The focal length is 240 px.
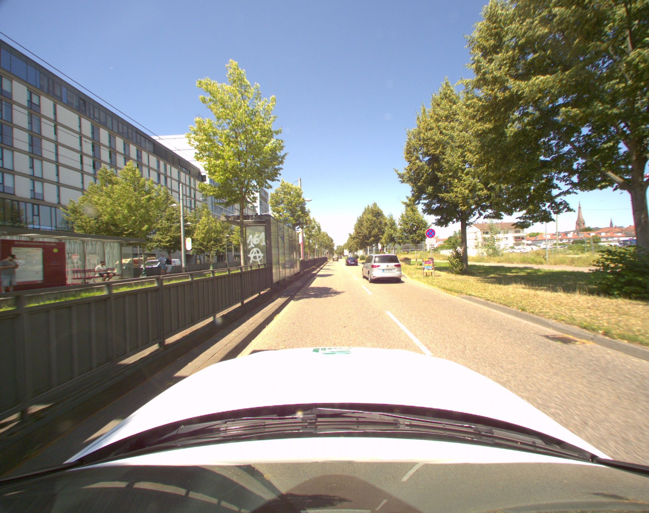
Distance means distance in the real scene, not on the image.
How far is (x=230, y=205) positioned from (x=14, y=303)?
8584 mm

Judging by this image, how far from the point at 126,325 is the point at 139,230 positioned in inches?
1271

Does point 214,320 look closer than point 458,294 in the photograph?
Yes

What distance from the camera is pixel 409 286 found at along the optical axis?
12152 mm

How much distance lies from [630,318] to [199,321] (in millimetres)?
8159

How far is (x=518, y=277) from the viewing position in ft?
45.2

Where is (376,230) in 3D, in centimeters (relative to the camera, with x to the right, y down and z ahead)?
(927, -472, 4706)

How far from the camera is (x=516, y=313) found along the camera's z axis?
5.94 m

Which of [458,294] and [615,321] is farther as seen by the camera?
[458,294]

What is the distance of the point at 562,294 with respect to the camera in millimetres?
8119

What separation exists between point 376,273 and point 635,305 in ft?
27.5

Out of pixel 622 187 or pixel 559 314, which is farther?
pixel 622 187

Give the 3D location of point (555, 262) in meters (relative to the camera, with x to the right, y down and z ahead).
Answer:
(18.82, 0.62, 20.17)

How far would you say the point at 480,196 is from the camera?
14833 mm

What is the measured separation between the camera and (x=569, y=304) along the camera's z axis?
20.9 ft

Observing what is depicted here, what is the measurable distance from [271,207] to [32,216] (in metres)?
37.6

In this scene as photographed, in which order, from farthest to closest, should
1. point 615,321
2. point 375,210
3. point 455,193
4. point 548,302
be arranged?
point 375,210 > point 455,193 > point 548,302 > point 615,321

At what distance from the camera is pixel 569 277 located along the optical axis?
8821mm

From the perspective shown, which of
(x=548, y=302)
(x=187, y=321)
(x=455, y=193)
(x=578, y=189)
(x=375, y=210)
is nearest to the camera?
(x=187, y=321)

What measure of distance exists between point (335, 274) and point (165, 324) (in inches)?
710

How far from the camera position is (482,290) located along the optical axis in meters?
9.08

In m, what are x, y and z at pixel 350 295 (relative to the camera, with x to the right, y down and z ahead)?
(0.85, 1.60, 9.69)

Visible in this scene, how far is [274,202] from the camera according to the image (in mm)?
17663
